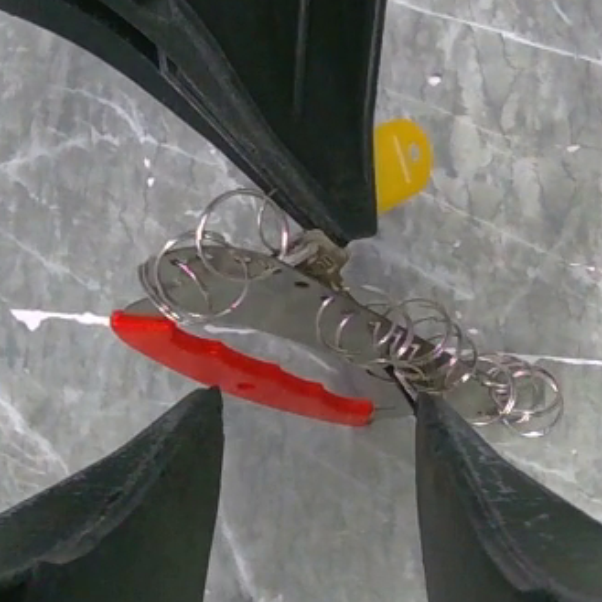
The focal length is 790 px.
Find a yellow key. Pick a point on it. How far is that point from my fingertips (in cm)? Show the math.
Where the fingertips would meet: at (318, 407), depth ≈ 14.9 cm
Yellow key: at (403, 158), depth ≈ 22.3 cm
Ahead = object depth - fingertip depth = 22.3 - 14.9 = 7.4 cm
Right of the fingertips ≈ 2.1 cm
Down from the fingertips ≈ -6.1 cm
Distance = √(ahead² + right² + down²) = √(7.4² + 2.1² + (-6.1)²) = 9.8 cm
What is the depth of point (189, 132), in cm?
38.2
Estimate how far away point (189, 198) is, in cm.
37.4
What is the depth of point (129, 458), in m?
0.107
